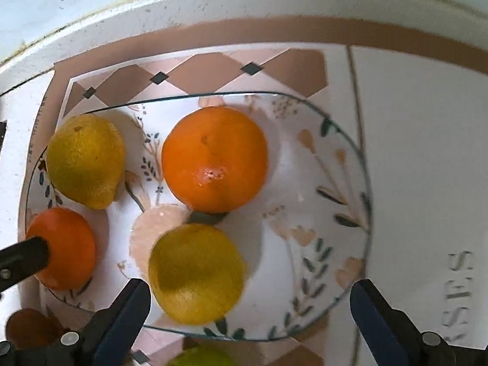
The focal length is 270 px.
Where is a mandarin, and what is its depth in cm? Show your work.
Position in the image: (215, 151)
Edge pixels: (167, 184), (264, 135)
Apparent span = sqrt((264 - 167)**2 + (184 - 135)**2) = 109 px
Real span ~ 6.0 cm
Distance from the camera = focal length * real span / apparent span = 270 * 6.0 / 109 = 14.9 cm
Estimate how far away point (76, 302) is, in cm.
17.0
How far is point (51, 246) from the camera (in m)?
0.147
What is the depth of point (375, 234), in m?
0.174
